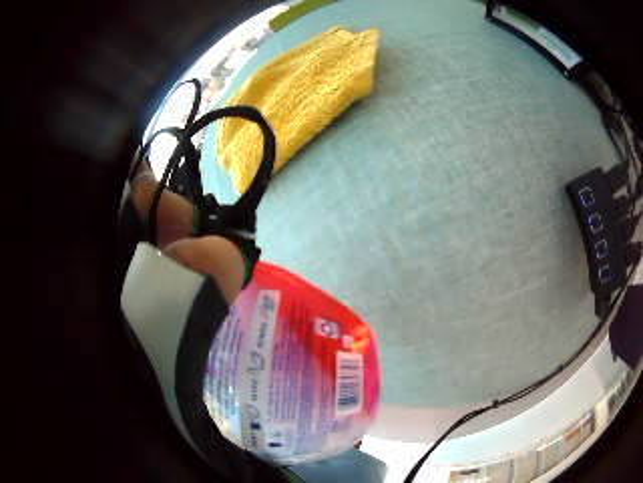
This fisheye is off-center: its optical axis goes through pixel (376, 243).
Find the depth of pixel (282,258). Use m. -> Approx. 0.161 m.
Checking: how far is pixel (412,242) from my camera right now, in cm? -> Approx. 11.0 cm.
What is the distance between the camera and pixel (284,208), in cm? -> Approx. 14.2 cm.
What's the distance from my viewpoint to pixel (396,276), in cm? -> Approx. 12.2 cm.
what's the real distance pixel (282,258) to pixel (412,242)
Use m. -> Approx. 0.139 m.
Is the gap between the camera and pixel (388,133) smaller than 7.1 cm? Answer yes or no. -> No.
